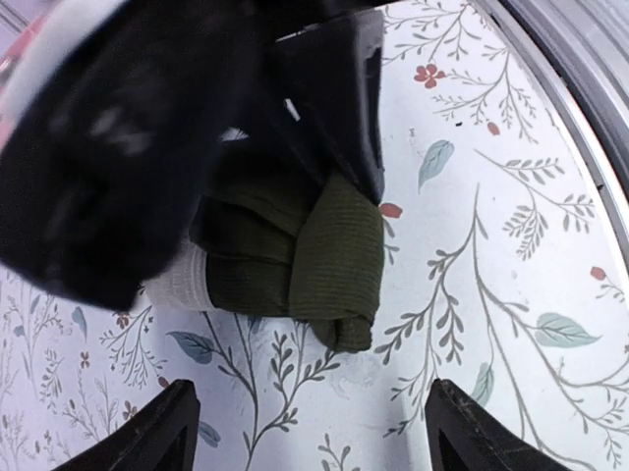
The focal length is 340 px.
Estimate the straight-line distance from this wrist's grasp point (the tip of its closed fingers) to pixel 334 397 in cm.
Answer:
4.4

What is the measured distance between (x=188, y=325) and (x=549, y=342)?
17.3 cm

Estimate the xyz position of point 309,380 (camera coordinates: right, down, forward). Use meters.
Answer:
(-0.001, 0.066, 0.137)

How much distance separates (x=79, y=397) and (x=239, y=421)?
0.430 ft

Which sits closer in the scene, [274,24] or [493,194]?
[274,24]

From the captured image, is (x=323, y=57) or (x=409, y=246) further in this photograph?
(x=409, y=246)

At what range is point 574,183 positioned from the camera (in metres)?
0.13

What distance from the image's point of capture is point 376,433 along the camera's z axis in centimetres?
12.2

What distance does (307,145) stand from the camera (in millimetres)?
113

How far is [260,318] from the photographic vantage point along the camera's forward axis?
0.502 ft

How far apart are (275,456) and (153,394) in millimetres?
77

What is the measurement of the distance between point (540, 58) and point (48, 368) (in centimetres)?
40.4

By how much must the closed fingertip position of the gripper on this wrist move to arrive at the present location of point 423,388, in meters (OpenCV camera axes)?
(0.046, 0.013, 0.029)

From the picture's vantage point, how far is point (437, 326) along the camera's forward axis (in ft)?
0.42

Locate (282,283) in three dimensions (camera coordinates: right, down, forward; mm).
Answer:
(-12, 22, 140)

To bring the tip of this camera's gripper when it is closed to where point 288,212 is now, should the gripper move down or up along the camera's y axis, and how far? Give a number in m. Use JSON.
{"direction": "up", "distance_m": 0.059}

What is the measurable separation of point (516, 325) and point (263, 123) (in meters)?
0.13

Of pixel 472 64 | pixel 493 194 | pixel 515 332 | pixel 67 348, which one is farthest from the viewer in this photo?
pixel 67 348

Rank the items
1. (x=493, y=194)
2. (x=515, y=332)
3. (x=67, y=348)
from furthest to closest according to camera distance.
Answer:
(x=67, y=348) > (x=493, y=194) > (x=515, y=332)

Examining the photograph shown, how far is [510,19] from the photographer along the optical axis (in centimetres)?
16.7

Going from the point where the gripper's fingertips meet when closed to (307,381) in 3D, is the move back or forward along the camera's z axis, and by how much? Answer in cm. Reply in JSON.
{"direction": "forward", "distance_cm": 4.4}

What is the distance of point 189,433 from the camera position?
0.275 feet

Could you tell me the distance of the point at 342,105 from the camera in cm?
9.5

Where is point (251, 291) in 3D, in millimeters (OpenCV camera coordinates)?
(-26, 26, 140)

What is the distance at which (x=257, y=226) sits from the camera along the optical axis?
0.456 ft

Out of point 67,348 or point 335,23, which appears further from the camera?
point 67,348
